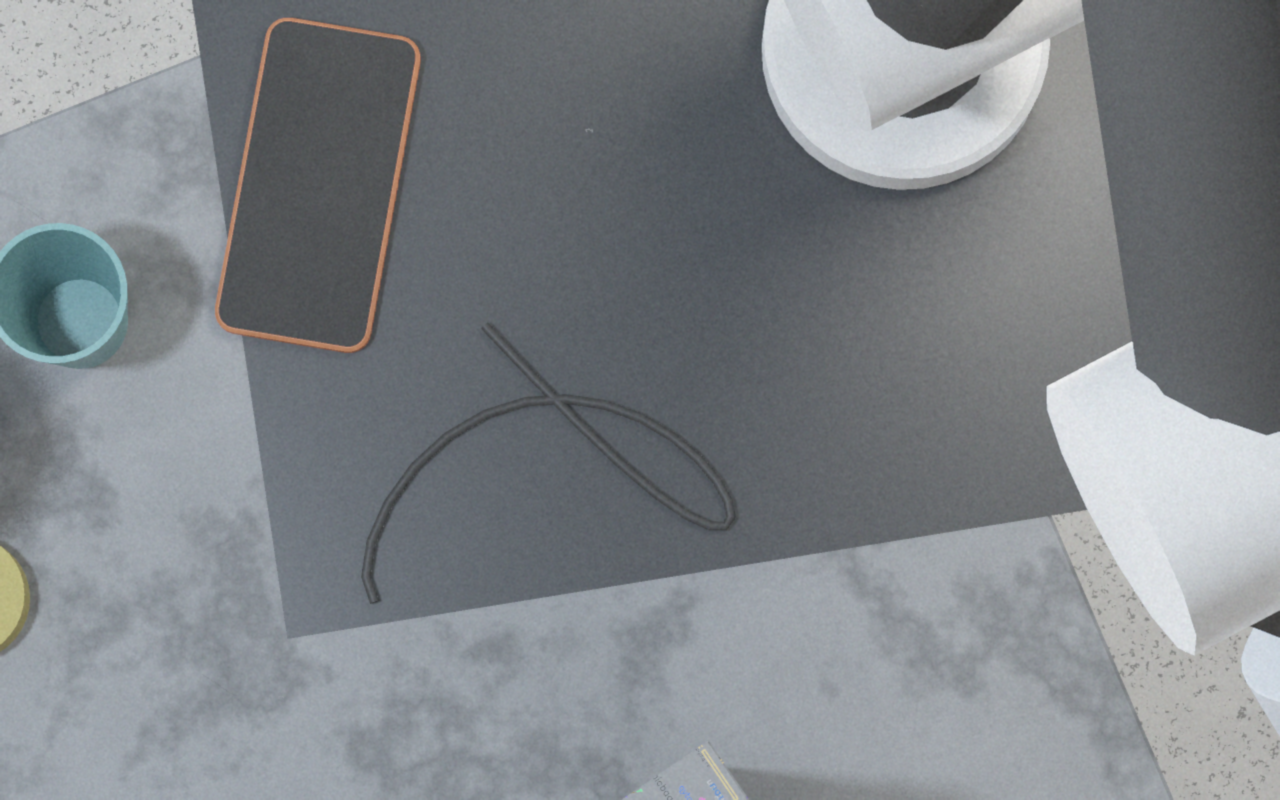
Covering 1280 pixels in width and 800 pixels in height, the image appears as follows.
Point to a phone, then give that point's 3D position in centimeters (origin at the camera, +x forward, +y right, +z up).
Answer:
[317,185], at (194.8, -15.6, 10.4)

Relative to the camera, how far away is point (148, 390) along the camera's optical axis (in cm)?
194.2

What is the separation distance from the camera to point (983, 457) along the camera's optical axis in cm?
193.9

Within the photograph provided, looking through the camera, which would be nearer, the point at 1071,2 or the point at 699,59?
the point at 1071,2

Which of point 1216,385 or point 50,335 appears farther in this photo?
point 50,335

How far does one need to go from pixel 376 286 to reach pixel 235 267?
0.226 ft

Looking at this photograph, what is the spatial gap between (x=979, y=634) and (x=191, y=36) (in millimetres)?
933

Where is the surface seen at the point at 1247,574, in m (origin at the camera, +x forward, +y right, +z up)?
(1.348, 0.204, -0.059)

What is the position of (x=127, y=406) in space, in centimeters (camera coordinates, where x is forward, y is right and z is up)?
(194.1, -24.8, -0.3)

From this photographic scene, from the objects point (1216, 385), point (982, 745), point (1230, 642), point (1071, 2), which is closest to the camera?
point (1216, 385)

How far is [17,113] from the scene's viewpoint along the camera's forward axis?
104.36 inches

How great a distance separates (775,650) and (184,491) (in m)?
0.295

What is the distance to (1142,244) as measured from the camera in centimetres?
131.5

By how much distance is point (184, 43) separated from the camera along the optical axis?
265.8cm

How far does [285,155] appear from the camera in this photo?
6.398ft

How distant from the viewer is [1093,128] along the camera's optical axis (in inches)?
77.26

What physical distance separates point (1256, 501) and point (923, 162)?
60.8cm

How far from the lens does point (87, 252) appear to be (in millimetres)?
1896
